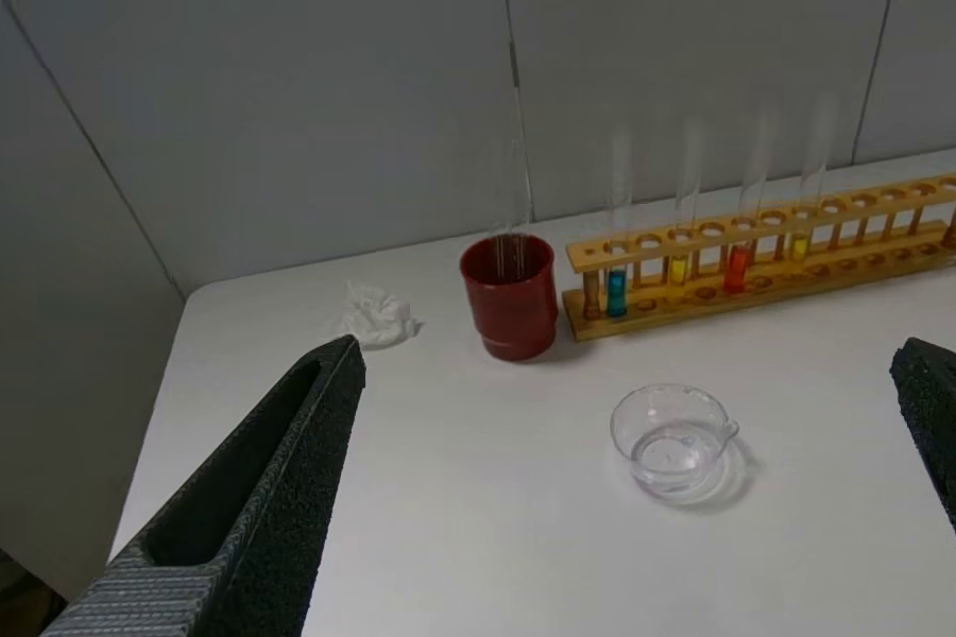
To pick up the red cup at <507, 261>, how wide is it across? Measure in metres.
0.073 m.
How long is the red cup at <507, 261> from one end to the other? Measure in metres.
0.111 m.
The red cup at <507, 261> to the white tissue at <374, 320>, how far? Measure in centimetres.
14.2 cm.
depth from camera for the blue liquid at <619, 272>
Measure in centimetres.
60.8 cm.
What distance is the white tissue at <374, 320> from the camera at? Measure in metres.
0.653 m.
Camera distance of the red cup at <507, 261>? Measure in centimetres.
62.2 cm.
